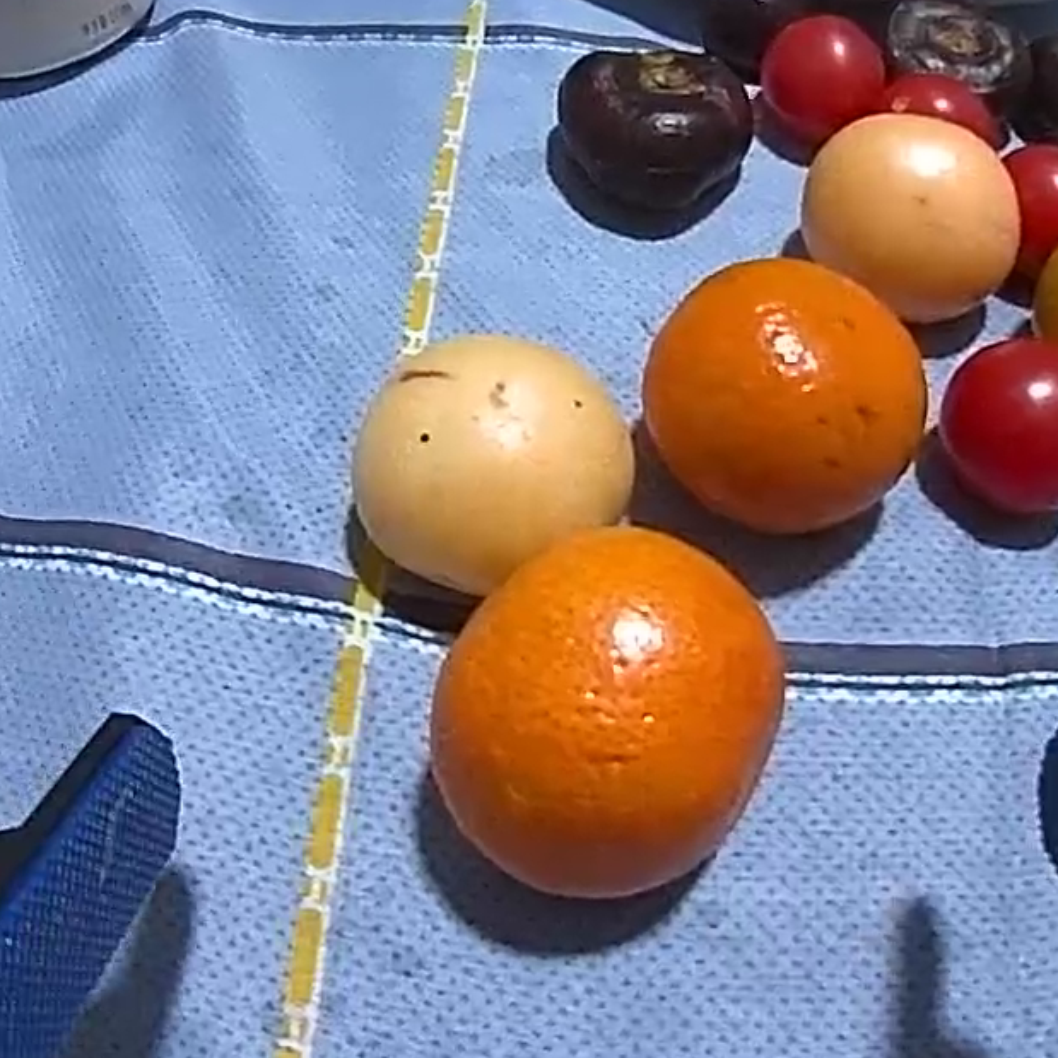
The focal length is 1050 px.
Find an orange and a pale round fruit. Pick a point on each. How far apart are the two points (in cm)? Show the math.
Orange: at (605, 708), depth ≈ 11.0 cm
Pale round fruit: at (493, 445), depth ≈ 14.7 cm
Offset across the image ≈ 3.2 cm
Depth offset = 14.7 − 11.0 = 3.7 cm
Straight-line distance = √(offset across the image² + depth offset²) = √(3.2² + 3.7²) = 4.9 cm
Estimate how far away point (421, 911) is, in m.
0.14
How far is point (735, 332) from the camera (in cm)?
15.5
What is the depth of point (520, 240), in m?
0.22
